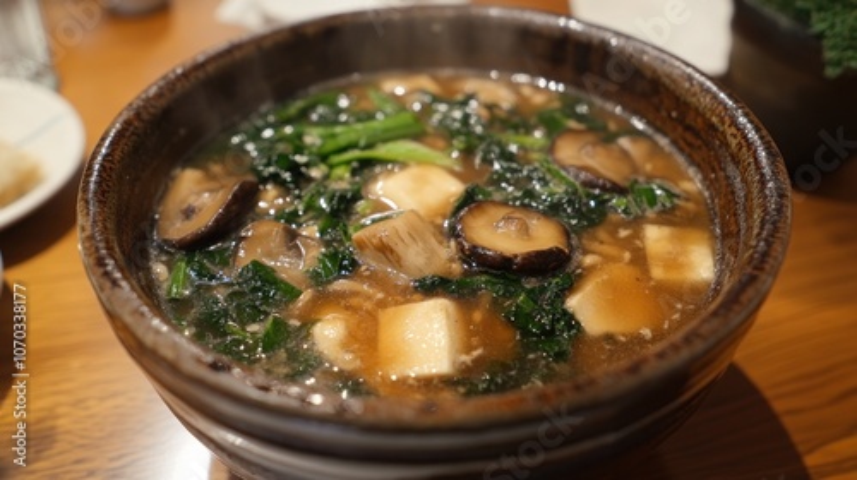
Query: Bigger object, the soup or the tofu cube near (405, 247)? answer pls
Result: soup
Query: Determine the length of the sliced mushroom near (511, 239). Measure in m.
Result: 0.032
